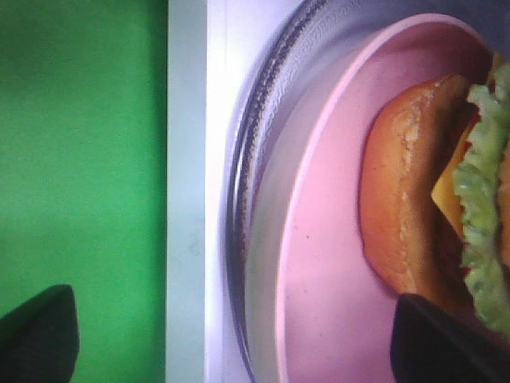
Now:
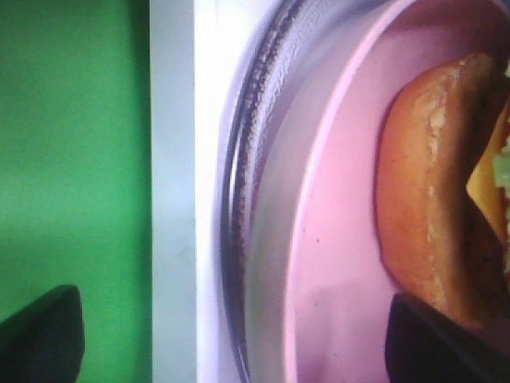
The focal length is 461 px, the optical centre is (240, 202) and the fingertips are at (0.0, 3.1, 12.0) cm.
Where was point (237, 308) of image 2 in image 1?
[238, 291]
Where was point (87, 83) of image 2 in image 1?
[112, 96]
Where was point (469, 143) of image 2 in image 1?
[440, 155]
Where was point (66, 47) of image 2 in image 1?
[96, 66]
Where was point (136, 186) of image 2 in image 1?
[153, 187]
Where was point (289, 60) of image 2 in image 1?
[286, 82]
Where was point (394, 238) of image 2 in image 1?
[374, 235]
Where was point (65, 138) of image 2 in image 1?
[92, 144]
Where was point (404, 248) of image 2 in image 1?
[381, 245]
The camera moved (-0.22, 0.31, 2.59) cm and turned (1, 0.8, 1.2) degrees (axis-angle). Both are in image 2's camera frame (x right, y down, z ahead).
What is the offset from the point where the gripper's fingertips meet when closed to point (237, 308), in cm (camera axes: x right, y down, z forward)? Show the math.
Match in image 1: (238, 291)
Lens distortion: small
Without the rotation = (238, 291) rotated by (-1, -0.8, -1.2) degrees = (233, 299)
Parallax in y = 299 − 308 = -9 px, too small to triangulate
Estimated depth ≈ 13.4 cm
Right of the camera = (x − centre x) × depth ÷ focal length = (237 − 240) × 13.4 ÷ 461 = -0.1 cm
Down from the camera = (y − centre y) × depth ÷ focal length = (308 − 202) × 13.4 ÷ 461 = 3.1 cm
From the fingertips = (right, down, depth) − fingertips = (-0.1, 3.1, 13.4) − (0.0, 3.1, 12.0) = (-0.1, 0.0, 1.4) cm
Is that point where the fingertips would close? maybe
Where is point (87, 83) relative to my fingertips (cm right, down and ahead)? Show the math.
Match in image 1: (112, 96)
Lens distortion: small
Without the rotation = (112, 96) rotated by (-1, -0.8, -1.2) degrees = (103, 107)
Parallax in y = 107 − 83 = 24 px
Pixels from centre = 107 − 202 = -95 px
Depth = (focal length × move down − pixels from centre × move ahead) ÷ parallax = (461 × 0.31 − (-95) × 2.59) ÷ 24 = (142.91 − (-246.05)) ÷ 24 = 388.96 ÷ 24 = 16.2 cm
Right of the camera = (x − centre x) × depth ÷ focal length = (87 − 240) × 16.2 ÷ 461 = -5.4 cm
Down from the camera = (y − centre y) × depth ÷ focal length = (83 − 202) × 16.2 ÷ 461 = -4.2 cm
From the fingertips = (right, down, depth) − fingertips = (-5.4, -4.2, 16.2) − (0.0, 3.1, 12.0) = (-5.4, -7.3, 4.2) cm
Is that point where the fingertips would close? no
